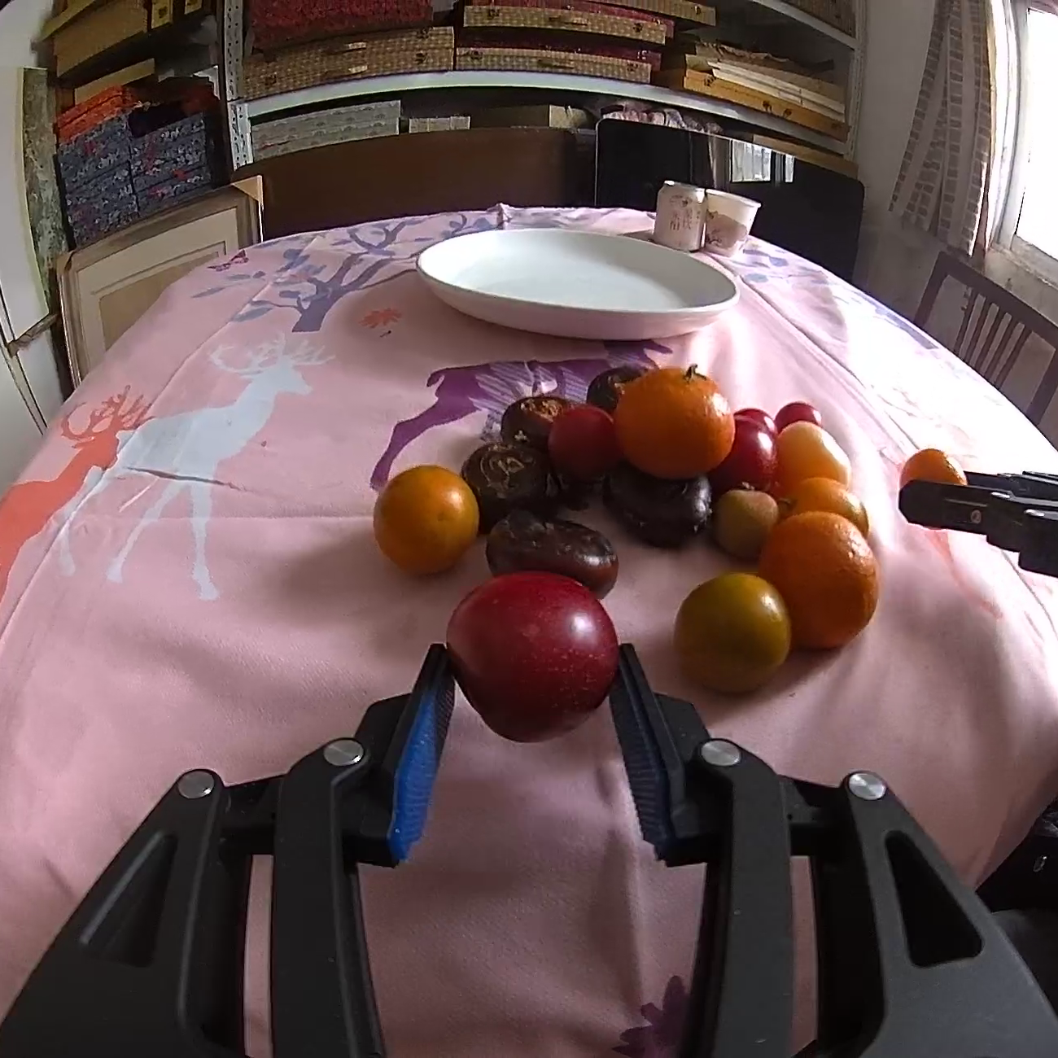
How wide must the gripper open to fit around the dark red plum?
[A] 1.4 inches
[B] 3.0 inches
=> A
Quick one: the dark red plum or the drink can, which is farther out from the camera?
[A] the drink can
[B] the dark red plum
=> A
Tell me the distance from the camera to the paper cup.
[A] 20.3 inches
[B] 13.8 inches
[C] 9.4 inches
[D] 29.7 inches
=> A
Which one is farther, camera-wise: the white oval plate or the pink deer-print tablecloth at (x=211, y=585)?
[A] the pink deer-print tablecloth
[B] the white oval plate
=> B
